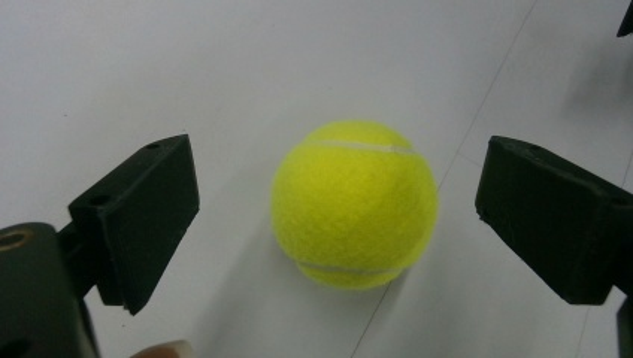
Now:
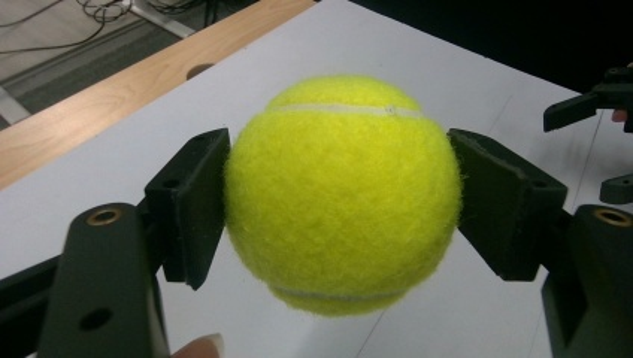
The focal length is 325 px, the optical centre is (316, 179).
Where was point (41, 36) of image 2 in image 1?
out of view
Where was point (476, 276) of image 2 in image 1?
[494, 281]
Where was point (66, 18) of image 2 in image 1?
out of view
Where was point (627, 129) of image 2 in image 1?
out of view
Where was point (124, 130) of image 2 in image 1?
out of view
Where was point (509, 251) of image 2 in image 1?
on the gripper
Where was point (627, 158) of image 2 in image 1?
out of view
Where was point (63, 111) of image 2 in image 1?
out of view
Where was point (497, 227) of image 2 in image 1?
on the gripper
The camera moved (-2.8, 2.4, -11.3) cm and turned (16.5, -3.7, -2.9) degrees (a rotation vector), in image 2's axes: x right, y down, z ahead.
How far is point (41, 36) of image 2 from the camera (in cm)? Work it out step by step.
In image 1: out of view, so can't triangulate
Depth by eye ≈ 162.4 cm
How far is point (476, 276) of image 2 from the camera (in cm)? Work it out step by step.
In image 1: (494, 281)
Lens distortion: small
Corrected for the turn = (494, 281) rotated by (-16.5, 3.7, 2.9) degrees = (545, 417)
Shift in y = 417 - 276 = 141 px
Pixels from centre = 417 - 179 = 238 px
Depth = (focal length · move down - pixels from centre · move ahead) / shift = (325 · 2.4 - 238 · (-11.3)) / 141 = (780 - (-2689.4)) / 141 = 3469.4 / 141 = 24.6 cm
